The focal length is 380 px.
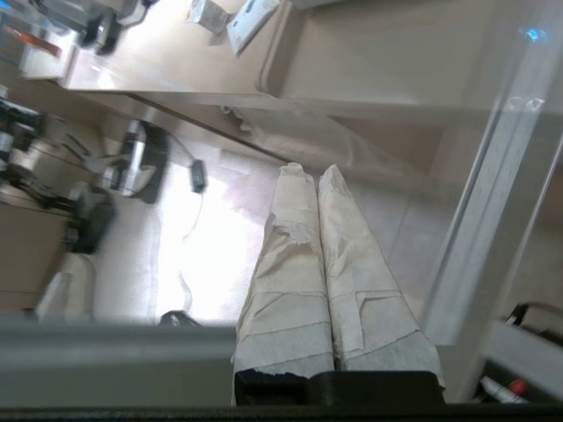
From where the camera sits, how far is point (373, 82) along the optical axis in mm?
462

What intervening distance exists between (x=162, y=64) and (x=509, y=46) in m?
0.906

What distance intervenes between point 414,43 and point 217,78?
0.453 meters

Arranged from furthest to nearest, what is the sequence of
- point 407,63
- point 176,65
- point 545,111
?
point 176,65 → point 407,63 → point 545,111

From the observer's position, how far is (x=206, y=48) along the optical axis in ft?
2.791

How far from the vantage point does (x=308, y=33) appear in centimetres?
57.5

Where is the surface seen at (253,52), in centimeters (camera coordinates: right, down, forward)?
(-5.1, -28.5, 68.7)

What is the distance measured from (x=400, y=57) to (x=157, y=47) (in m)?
0.877

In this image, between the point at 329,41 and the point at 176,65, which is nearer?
the point at 329,41

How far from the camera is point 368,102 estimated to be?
0.460 metres

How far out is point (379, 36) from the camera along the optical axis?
46.8cm

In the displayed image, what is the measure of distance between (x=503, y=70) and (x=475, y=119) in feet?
0.161

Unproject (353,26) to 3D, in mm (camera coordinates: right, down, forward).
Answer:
(94, -245, 505)

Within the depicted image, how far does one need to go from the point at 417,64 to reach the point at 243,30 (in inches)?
16.74

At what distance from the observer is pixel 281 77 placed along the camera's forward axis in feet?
1.942

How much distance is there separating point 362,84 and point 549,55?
0.200m

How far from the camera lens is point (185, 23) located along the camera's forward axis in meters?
0.989

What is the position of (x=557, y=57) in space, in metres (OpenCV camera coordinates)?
(0.229, -0.128, 0.316)

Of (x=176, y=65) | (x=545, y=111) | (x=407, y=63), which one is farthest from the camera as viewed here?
(x=176, y=65)

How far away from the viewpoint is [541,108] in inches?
12.50

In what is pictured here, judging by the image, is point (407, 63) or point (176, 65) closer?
point (407, 63)

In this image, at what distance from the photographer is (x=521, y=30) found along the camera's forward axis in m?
0.342
